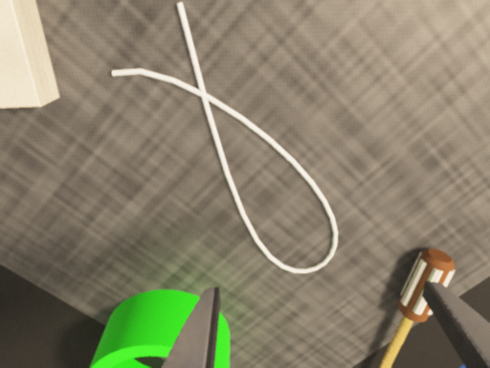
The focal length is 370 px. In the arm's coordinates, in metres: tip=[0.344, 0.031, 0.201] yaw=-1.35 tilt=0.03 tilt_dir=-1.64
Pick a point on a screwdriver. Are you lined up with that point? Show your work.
Screwdriver: at (412, 298)
Going straight down, the gripper lands at: (280, 158)
Offset right in the image ≈ 0.088 m
Offset up in the image ≈ -0.100 m
Image right, in the arm's axes = (cos(yaw), sin(yaw)) = (cos(-1.35), sin(-1.35)) = (0.219, -0.976)
Image up, in the arm's axes = (-sin(yaw), cos(yaw)) = (0.976, 0.219)
Move = offset right * image right + offset up * image up = 0.088 * (0.219, -0.976) + (-0.100) * (0.976, 0.219) = (-0.078, -0.108) m
Target = tip + move = (0.344, 0.031) + (-0.078, -0.108) = (0.266, -0.077) m
Distance to move = sqrt((-0.078)^2 + (-0.108)^2) = 0.133 m
Lined up (within 0.02 m)? 0.133 >= 0.02, so no
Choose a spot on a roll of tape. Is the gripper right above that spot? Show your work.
Roll of tape: at (151, 330)
Going straight down, the gripper lands at: (280, 158)
Offset right in the image ≈ -0.084 m
Offset up in the image ≈ -0.097 m
Image right, in the arm's axes = (cos(yaw), sin(yaw)) = (cos(-1.35), sin(-1.35)) = (0.219, -0.976)
Image up, in the arm's axes = (-sin(yaw), cos(yaw)) = (0.976, 0.219)
Move = offset right * image right + offset up * image up = -0.084 * (0.219, -0.976) + (-0.097) * (0.976, 0.219) = (-0.113, 0.061) m
Target = tip + move = (0.344, 0.031) + (-0.113, 0.061) = (0.231, 0.092) m
Distance to move = sqrt((-0.113)^2 + 0.061^2) = 0.128 m
Lined up (within 0.02 m)? 0.128 >= 0.02, so no
